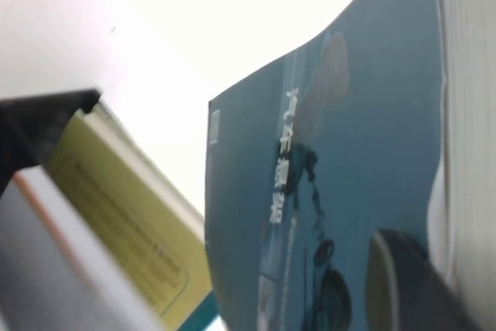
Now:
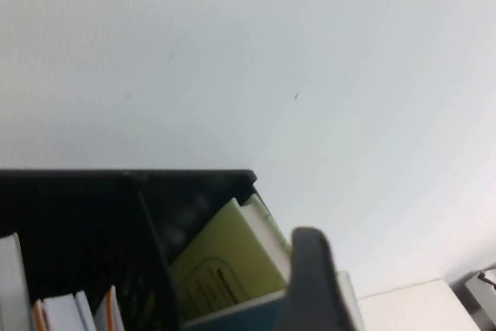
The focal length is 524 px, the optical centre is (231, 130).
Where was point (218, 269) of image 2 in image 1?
[76, 163]
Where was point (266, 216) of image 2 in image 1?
[108, 118]
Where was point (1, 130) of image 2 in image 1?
out of view
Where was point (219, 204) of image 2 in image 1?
[71, 115]
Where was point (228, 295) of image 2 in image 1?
[86, 177]
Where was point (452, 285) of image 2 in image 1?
hidden
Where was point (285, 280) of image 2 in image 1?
[122, 159]
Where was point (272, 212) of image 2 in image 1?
[121, 118]
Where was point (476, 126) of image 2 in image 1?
[265, 33]
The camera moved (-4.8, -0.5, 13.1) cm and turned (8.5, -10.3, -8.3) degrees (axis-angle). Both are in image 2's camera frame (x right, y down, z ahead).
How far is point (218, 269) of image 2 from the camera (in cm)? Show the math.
Match in image 1: (76, 163)
Lens distortion: small
Without the rotation = (76, 163) rotated by (-8.5, 10.3, 8.3) degrees = (164, 224)
Parallax in x = 164 - 218 = -54 px
Pixels from centre = 164 - 231 = -67 px
Depth = (focal length * move right - pixels from centre * move ahead) / parallax = (524 * (-4.8) - (-67) * 13.1) / (-54) = (-2515.2 - (-877.7)) / (-54) = -1637.5 / (-54) = 30.3 cm
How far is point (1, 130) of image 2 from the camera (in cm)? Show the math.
Match in image 1: out of view, so can't triangulate
Estimated depth ≈ 21.3 cm
